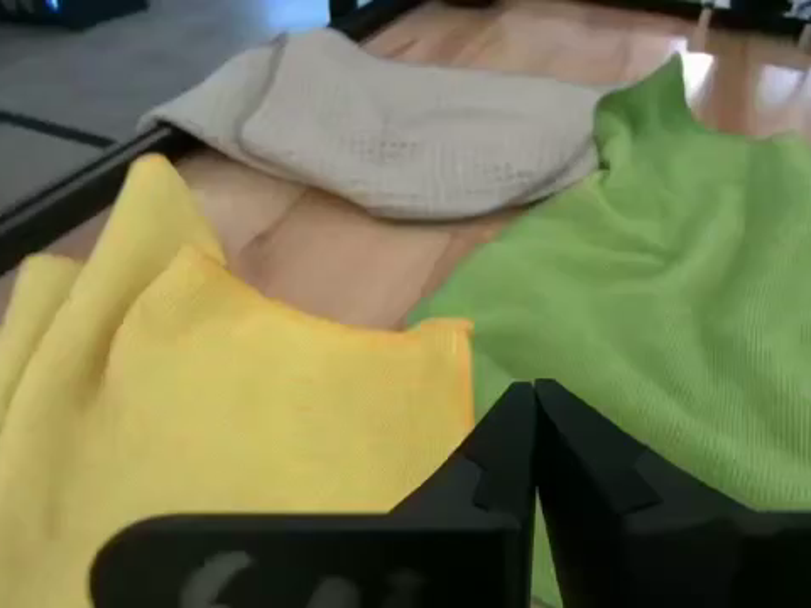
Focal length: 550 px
Question: how far forward along the gripper's pointing direction is the soft yellow microfiber towel at pixel (161,396) relative to the finger tips
A rough figure will do.
Answer: 10 cm.

Question: The soft yellow microfiber towel at pixel (161,396), relative to the gripper: left side or right side?
Answer: Left.

Question: fingertips to the green towel at pixel (747,289), forward component along the gripper's pointing direction only? A rough figure will do.
Answer: 18 cm.

Question: what's the side-to-side gap from the fingers to the green towel at pixel (747,289)
A rough figure will do.
Answer: 13 cm to the right.

